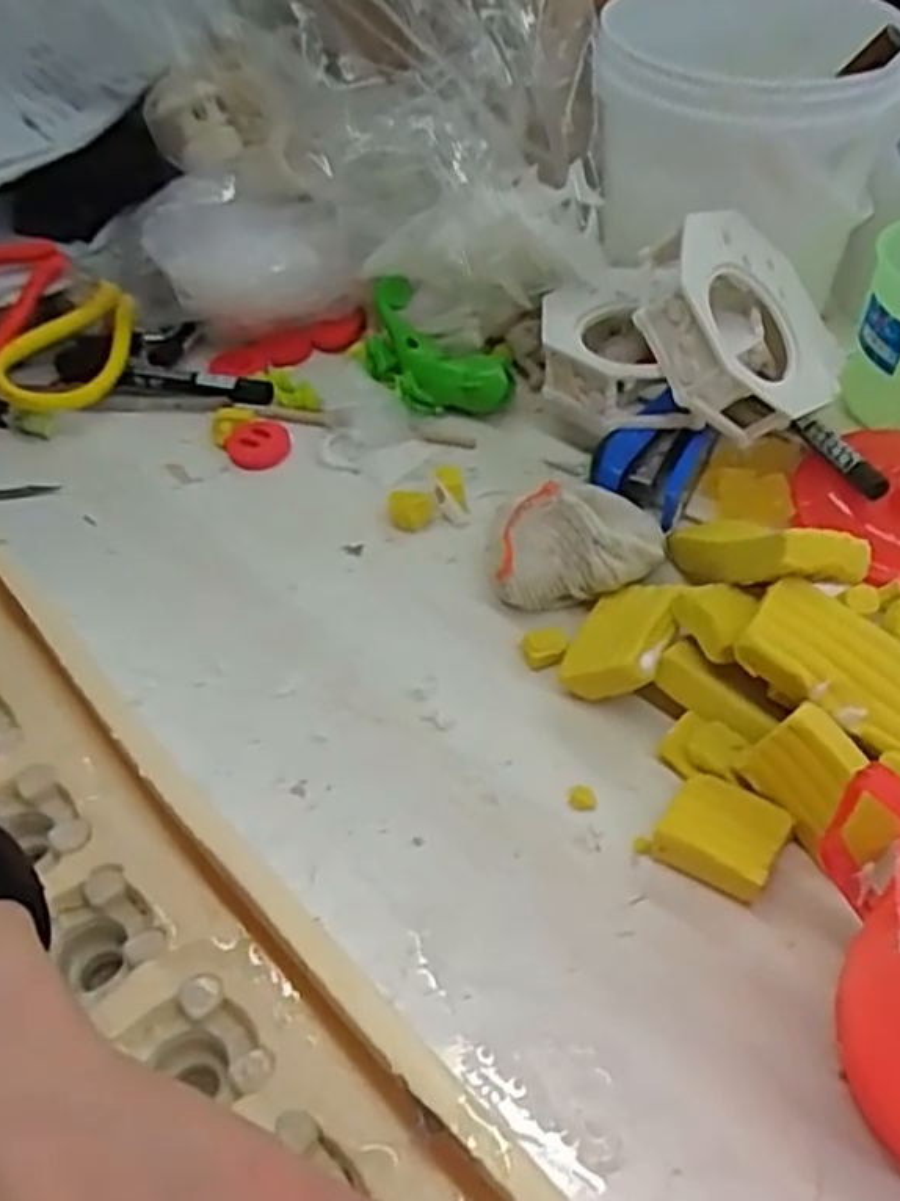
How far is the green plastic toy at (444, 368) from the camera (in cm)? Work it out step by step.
Edges: (371, 289), (513, 396)
Real span: about 10.5 cm
Apparent span = sqrt((513 - 371)^2 + (396 - 289)^2) = 178 px
Focal length: about 970 px
Depth = focal length * real span / apparent span = 970 * 10.5 / 178 = 57.2 cm
